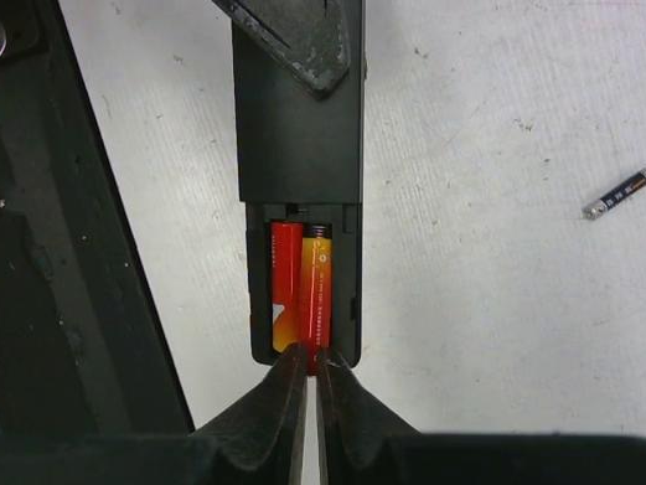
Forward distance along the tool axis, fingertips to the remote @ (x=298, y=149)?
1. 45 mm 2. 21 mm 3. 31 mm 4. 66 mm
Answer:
1
